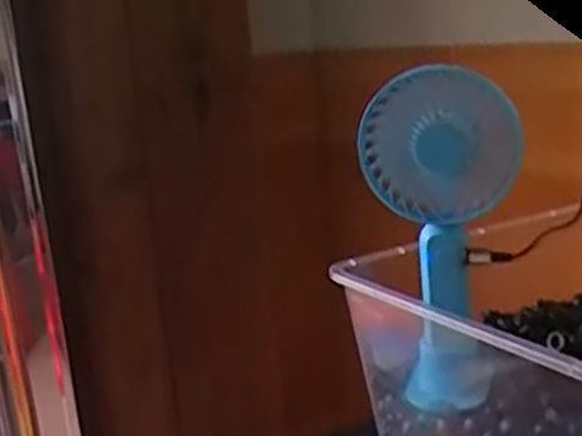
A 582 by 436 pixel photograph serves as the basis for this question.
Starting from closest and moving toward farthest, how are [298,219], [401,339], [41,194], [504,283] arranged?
[401,339] → [504,283] → [41,194] → [298,219]

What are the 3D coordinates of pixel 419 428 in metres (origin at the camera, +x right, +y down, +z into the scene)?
(0.085, 0.139, 0.512)

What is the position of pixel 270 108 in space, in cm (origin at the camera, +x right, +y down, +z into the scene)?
(-3.8, -19.7, 138.4)

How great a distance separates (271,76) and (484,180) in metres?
0.900

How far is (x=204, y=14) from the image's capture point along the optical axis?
1.207 m

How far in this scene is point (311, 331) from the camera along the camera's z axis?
1.659m

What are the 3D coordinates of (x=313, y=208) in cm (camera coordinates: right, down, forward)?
(4.4, -1.8, 154.9)

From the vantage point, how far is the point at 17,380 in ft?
4.204

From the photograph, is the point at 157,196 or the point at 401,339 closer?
the point at 401,339

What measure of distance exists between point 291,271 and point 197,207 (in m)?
0.291

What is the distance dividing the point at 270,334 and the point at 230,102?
1.721 ft

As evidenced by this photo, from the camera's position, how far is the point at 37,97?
122.8 centimetres

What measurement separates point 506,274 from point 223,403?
1020 millimetres

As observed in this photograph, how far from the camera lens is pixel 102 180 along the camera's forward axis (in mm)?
1303

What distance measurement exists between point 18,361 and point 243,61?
63.8cm

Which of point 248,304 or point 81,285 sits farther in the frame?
point 248,304

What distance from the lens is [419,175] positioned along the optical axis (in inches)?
20.15

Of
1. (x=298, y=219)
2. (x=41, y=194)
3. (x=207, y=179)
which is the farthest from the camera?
(x=298, y=219)

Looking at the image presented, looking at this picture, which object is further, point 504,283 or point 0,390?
point 0,390

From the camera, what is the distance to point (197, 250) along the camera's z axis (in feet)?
4.584

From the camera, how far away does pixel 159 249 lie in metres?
1.348

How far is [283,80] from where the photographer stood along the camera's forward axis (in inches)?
54.26

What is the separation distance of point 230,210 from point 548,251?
31.68 inches
